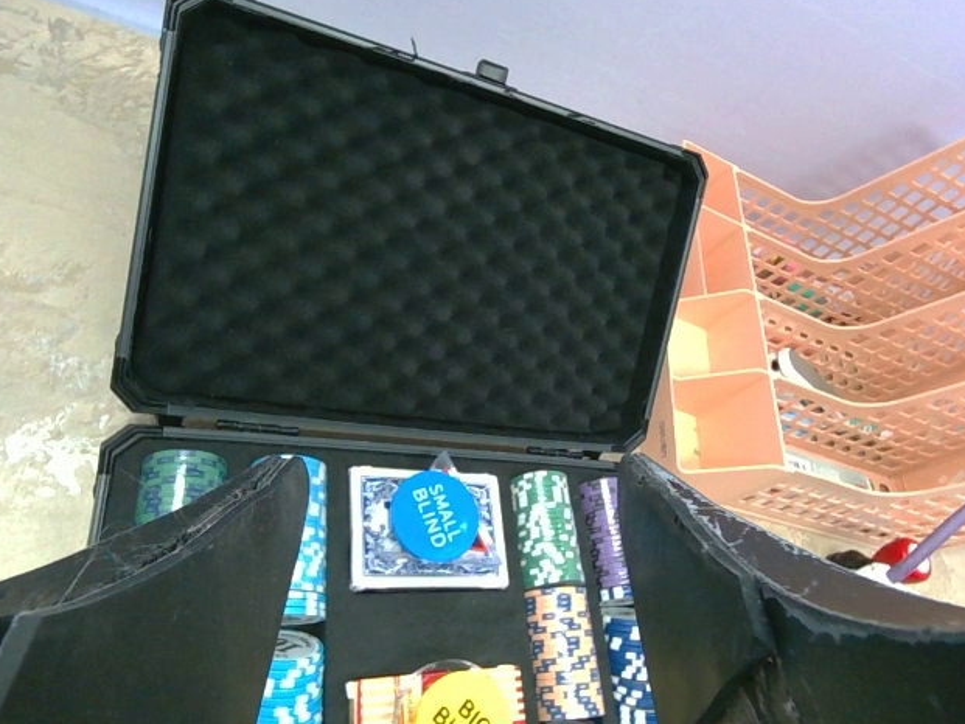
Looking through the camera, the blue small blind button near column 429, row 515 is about 35 cm away.
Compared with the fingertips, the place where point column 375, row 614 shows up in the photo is lower.
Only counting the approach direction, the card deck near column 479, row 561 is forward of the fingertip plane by 8 cm.
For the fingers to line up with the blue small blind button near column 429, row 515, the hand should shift 3 cm to the left.
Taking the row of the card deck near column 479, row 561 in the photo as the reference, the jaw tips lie above it.
